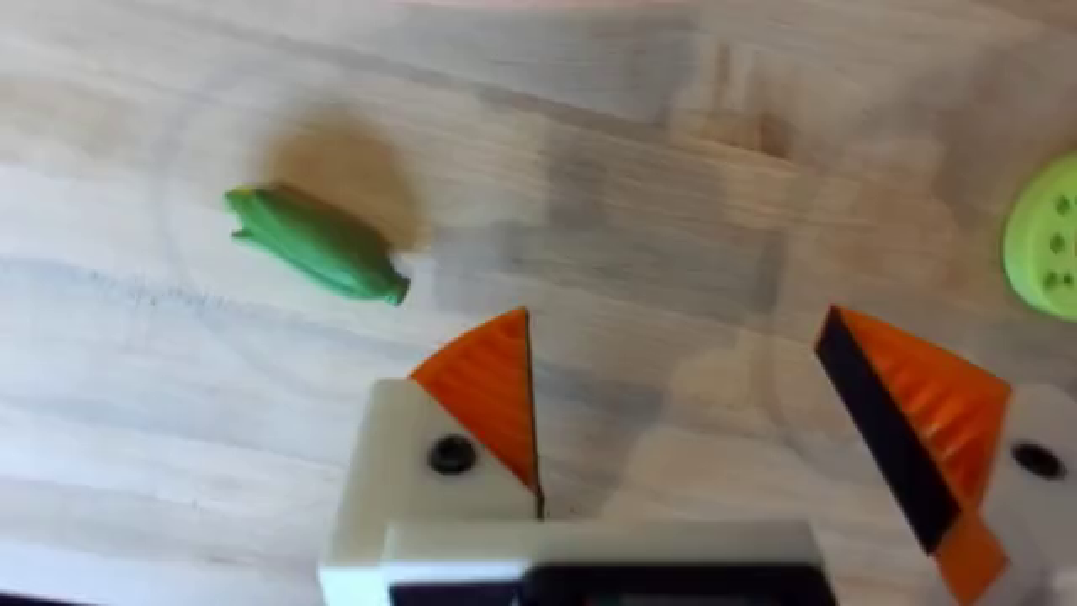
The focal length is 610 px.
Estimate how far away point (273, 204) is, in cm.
28.3
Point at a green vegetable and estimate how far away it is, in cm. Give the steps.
Position in the image: (317, 244)
Endpoints: (226, 192), (408, 287)
Span in the image = √((408 - 226)² + (287 - 192)²) = 205 px
Physical span ≈ 9.5 cm
Depth = focal length × physical span / span in the image = 610 × 9.5 / 205 = 28.3 cm
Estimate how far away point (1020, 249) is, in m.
0.32
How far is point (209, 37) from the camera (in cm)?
28.9
